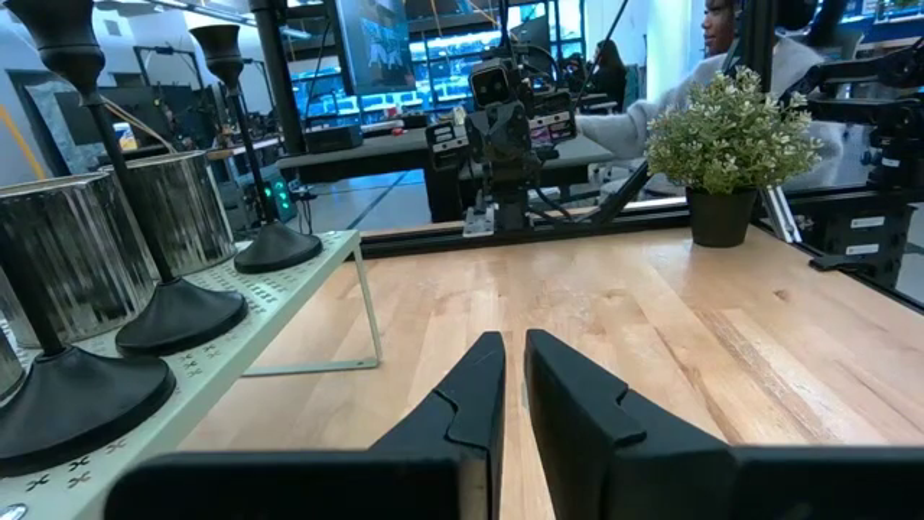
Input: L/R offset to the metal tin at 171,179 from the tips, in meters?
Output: Left: 0.235 m.
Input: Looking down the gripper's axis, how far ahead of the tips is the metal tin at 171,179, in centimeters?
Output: 25.5 cm.
